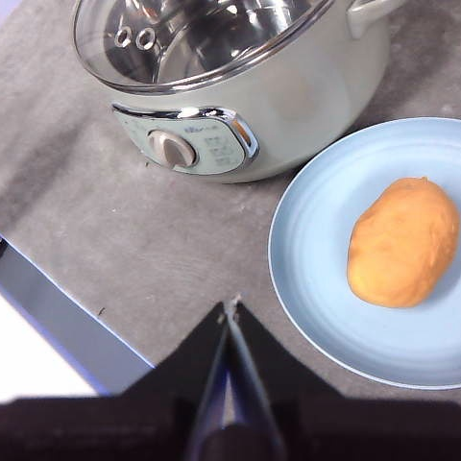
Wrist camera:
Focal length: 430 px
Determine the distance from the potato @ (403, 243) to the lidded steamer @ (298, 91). approximately 4.9 inches
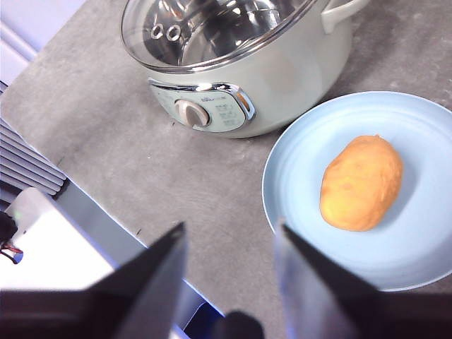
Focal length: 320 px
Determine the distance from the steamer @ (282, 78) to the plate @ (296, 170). approximately 4.0 inches
